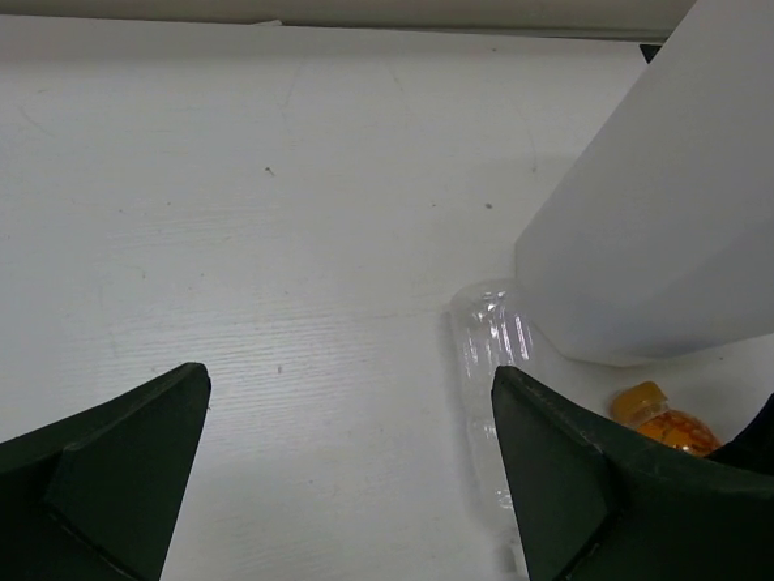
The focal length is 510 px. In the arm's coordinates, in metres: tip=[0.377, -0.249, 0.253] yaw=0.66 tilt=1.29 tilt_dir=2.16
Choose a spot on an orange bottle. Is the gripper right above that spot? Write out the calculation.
Orange bottle: pixel (663, 418)
Where the gripper would land: (271, 467)
Gap right in the picture ~ 0.302 m
Gap up in the picture ~ 0.043 m
Picture right, in the arm's axes = (cos(yaw), sin(yaw)) = (cos(0.66), sin(0.66)) = (0.790, 0.613)
Picture up, in the arm's axes = (-sin(yaw), cos(yaw)) = (-0.613, 0.790)
Move = gap right * picture right + gap up * picture up = 0.302 * (0.790, 0.613) + 0.043 * (-0.613, 0.790) = (0.212, 0.219) m
Target = tip + move = (0.377, -0.249) + (0.212, 0.219) = (0.589, -0.030) m
Distance to move = sqrt(0.212**2 + 0.219**2) = 0.305 m
Lined up (within 0.02 m)? 0.305 >= 0.02, so no
